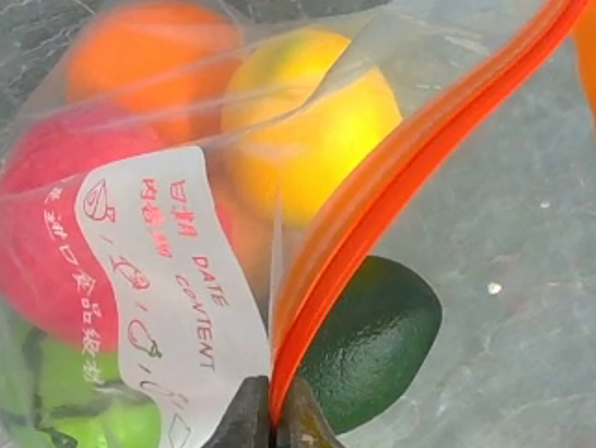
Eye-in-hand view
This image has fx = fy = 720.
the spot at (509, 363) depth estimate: 0.414 m
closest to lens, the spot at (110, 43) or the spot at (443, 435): the spot at (110, 43)
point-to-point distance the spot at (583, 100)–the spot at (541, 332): 0.133 m
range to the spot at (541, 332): 0.419 m
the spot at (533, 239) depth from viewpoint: 0.411 m
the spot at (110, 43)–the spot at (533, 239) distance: 0.257 m
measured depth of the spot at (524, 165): 0.405 m
